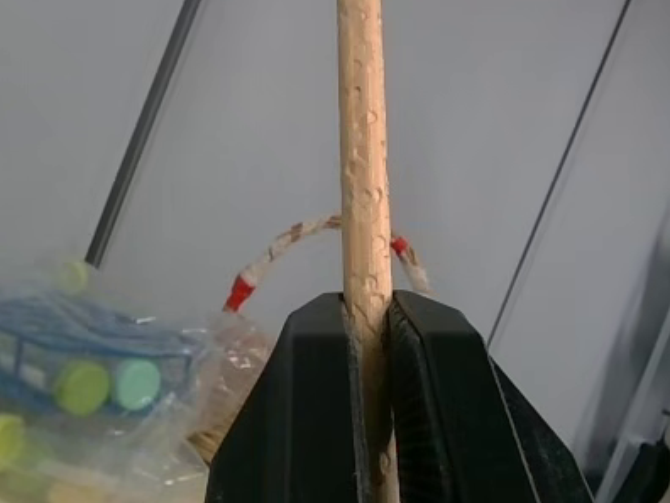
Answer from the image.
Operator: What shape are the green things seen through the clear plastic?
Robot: Round, like discs or caps
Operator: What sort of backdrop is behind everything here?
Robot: It is a plain grey surface with dark straight lines running across it.
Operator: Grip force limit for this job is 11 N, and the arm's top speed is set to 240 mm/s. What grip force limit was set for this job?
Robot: The grip force limit is 11 N.
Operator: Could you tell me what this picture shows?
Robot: A black gripper holds a light wooden stick upright in front of a grey panelled background, with a clear plastic bag holding green round things at the lower left and a curved handle-like piece with red bands behind the stick.
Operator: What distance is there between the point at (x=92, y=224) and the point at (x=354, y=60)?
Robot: ~32.7 inches
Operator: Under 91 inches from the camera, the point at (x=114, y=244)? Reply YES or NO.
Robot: YES
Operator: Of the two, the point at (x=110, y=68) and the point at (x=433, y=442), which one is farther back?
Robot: The point at (x=110, y=68)
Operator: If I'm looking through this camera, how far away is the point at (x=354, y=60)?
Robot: ~4.0 inches
